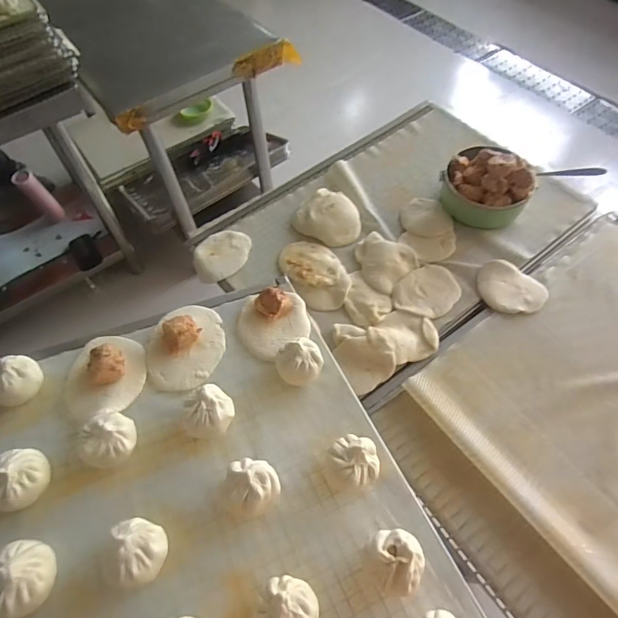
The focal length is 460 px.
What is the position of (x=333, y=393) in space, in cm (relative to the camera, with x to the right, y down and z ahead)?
(2.8, 10.0, 53.4)

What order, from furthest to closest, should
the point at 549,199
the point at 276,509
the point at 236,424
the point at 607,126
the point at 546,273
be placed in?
1. the point at 607,126
2. the point at 549,199
3. the point at 546,273
4. the point at 236,424
5. the point at 276,509

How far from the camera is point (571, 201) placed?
79.7 centimetres

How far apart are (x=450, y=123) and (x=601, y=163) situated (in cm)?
168.8

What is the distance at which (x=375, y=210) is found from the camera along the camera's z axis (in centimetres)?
79.9

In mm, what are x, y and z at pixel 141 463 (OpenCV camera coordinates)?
(-173, 159, 471)

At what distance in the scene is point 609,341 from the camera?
0.65 metres

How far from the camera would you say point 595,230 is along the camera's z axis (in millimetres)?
764

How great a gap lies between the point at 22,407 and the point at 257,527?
11.03 inches

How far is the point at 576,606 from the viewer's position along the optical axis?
0.48 m

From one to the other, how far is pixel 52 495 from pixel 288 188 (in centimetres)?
59.7

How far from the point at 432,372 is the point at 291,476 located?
26.0 cm

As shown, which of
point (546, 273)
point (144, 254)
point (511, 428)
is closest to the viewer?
point (511, 428)

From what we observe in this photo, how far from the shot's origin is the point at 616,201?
2.15 metres

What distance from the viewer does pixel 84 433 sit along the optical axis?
1.480 ft

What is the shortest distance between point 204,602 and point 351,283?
0.46 metres

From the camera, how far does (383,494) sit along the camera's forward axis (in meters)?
0.46

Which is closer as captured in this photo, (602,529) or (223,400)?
(223,400)

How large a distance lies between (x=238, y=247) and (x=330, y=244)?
0.507ft

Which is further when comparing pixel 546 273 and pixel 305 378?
pixel 546 273

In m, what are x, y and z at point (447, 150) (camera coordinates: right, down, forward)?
(0.265, -0.302, 0.871)

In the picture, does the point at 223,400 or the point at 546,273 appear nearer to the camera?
the point at 223,400

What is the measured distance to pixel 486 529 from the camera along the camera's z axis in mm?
525
